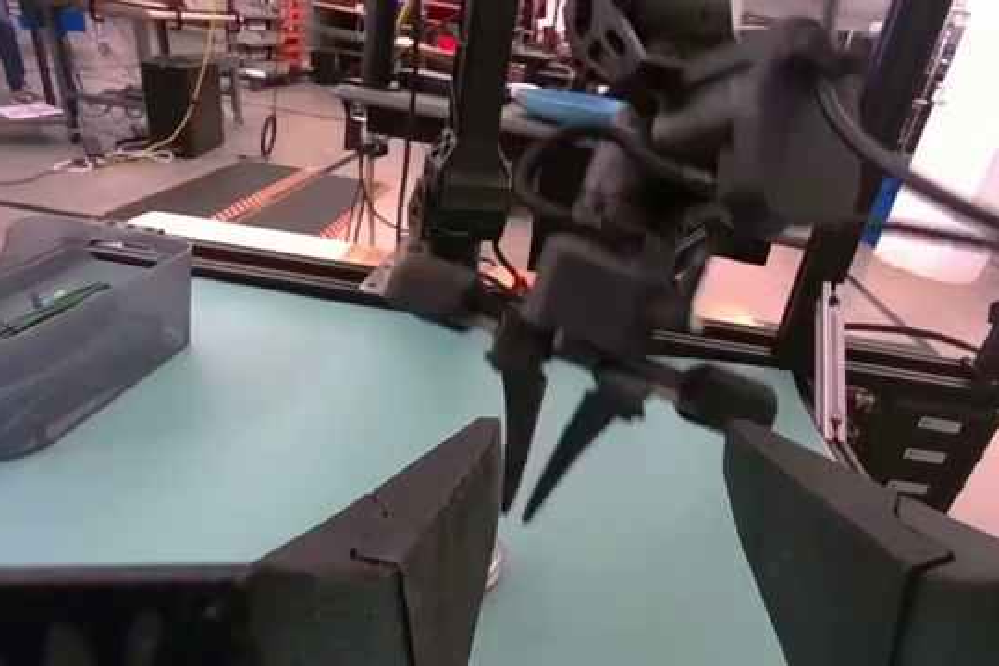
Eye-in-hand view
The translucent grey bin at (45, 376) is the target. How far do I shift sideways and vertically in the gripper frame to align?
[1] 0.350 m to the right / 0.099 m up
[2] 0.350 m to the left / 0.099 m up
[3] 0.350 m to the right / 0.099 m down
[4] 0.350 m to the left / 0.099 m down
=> 4
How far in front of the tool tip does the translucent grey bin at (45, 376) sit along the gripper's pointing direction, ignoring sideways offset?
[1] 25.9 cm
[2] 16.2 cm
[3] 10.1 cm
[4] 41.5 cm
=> 1
